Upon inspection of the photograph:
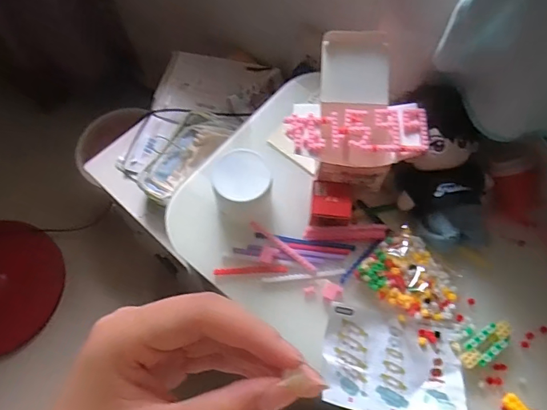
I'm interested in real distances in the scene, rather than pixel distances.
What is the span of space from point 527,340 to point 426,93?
336 mm

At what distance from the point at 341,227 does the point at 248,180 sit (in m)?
0.140

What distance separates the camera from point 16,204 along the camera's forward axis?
152.6 centimetres

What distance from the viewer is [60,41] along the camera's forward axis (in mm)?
1413

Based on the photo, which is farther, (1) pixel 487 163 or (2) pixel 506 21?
(1) pixel 487 163

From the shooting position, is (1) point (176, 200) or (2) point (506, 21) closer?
(2) point (506, 21)

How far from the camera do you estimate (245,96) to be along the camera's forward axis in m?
0.861

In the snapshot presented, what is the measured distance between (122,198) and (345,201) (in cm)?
44.4

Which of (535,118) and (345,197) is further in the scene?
(345,197)

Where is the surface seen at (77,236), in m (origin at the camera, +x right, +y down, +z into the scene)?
(-0.610, 0.097, 1.355)

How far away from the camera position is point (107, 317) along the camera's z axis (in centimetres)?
17.9

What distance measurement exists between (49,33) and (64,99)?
242 millimetres

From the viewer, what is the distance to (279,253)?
0.570 metres

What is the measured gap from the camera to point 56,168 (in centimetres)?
162.0

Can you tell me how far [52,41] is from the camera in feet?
4.583

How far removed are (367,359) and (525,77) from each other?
0.366 metres

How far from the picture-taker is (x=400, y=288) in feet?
1.787

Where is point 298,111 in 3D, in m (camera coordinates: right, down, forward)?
(0.032, -0.122, 0.569)

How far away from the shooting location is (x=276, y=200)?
714mm

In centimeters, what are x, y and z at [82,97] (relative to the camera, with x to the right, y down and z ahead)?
(-69.3, -38.8, 158.0)

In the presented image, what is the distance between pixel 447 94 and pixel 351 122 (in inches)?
5.10

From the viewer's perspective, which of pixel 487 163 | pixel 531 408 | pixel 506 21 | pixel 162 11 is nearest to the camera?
pixel 506 21

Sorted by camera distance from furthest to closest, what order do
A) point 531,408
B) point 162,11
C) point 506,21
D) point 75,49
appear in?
point 75,49, point 162,11, point 531,408, point 506,21
